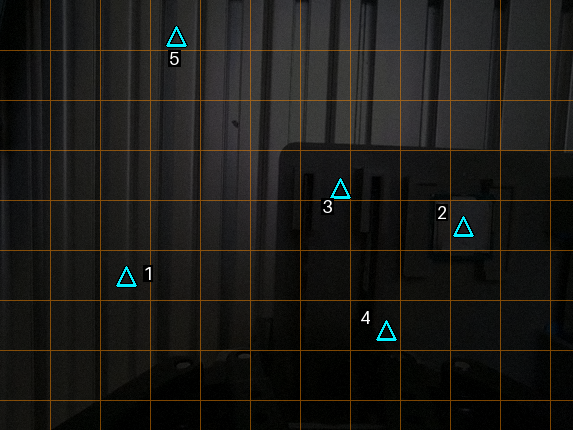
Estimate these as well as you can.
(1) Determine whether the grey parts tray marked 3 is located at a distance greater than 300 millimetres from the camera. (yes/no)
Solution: no
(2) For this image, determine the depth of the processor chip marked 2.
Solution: 197 millimetres
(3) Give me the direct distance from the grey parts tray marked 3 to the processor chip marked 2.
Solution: 72 millimetres
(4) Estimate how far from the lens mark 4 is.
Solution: 213 millimetres
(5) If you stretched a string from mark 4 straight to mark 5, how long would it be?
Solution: 217 millimetres
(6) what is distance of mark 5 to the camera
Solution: 210 millimetres
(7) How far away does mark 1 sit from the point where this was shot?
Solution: 218 millimetres
